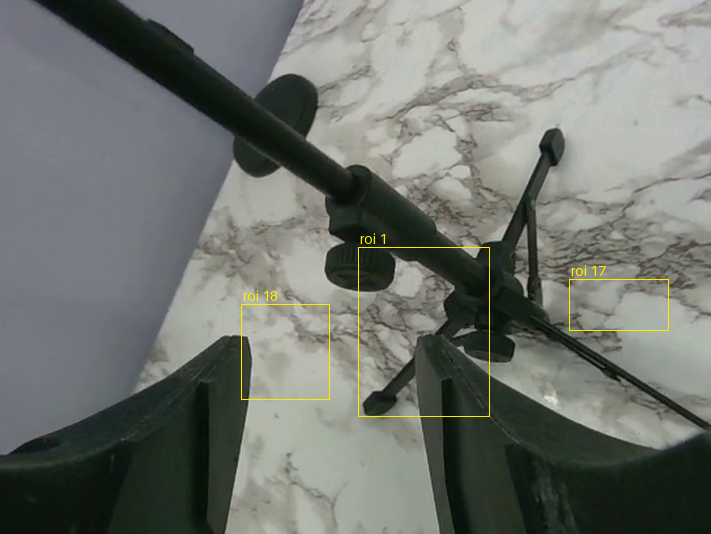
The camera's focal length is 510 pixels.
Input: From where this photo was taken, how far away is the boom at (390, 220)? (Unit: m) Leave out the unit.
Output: 0.163
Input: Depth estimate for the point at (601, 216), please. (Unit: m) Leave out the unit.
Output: 0.270
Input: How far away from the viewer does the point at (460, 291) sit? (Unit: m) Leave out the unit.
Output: 0.216
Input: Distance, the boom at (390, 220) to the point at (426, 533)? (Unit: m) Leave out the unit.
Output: 0.189
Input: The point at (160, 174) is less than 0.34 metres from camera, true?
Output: nope
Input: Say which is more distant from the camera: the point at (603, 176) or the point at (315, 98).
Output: point at (315, 98)
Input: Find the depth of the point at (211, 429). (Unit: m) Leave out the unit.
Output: 0.106
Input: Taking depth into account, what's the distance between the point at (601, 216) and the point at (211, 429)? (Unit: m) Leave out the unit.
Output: 0.236
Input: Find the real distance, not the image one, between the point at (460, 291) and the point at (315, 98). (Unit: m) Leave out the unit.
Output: 0.333
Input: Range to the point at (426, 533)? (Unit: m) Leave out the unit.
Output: 0.267
